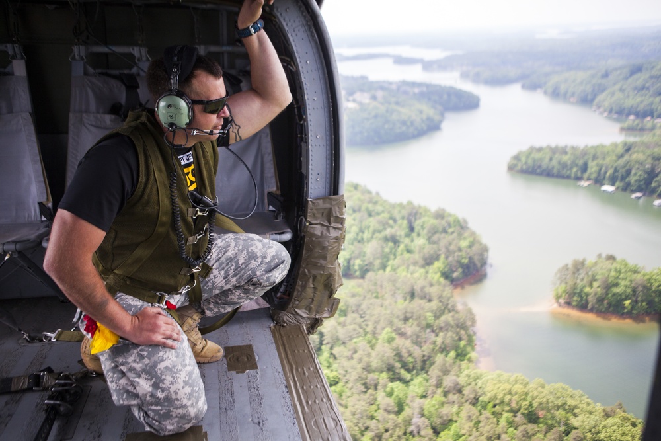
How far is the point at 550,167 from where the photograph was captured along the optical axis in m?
23.1

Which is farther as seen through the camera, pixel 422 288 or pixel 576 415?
pixel 422 288

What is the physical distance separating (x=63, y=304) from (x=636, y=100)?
17804mm

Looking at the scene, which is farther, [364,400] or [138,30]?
[364,400]

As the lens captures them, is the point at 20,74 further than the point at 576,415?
No

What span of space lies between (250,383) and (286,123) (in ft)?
5.16

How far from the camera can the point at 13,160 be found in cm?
248

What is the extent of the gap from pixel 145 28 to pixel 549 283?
22580 mm

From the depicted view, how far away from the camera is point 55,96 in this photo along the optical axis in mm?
2734

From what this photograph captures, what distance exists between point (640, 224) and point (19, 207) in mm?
21540

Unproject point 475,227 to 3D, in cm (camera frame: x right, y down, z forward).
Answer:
(828, 41, 2691)

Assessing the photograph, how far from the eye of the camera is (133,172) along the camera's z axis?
1.39 metres

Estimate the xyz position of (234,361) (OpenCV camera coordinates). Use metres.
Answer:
(-0.42, 0.61, 2.05)

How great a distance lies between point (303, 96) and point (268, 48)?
42 cm

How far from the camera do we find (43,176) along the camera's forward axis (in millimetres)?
2479

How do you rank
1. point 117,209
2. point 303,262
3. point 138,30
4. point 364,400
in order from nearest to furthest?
point 117,209 < point 303,262 < point 138,30 < point 364,400

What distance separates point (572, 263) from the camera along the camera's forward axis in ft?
70.4

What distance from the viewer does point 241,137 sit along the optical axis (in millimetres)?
1799

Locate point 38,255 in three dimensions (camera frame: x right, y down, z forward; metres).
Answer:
(-1.60, 0.19, 2.59)

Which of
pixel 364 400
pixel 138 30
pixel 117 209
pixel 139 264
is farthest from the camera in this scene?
pixel 364 400

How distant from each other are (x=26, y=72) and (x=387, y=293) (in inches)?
852

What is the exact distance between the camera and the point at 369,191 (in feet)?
109

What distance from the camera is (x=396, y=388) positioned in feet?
53.8
